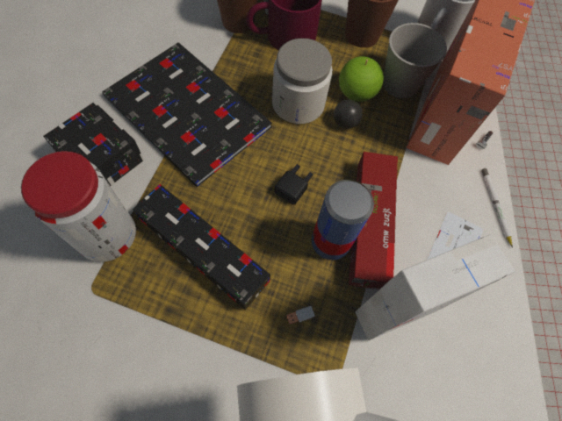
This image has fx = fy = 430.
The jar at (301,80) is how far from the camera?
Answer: 0.563 m
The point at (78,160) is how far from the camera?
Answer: 0.435 m
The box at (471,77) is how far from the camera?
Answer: 0.498 m
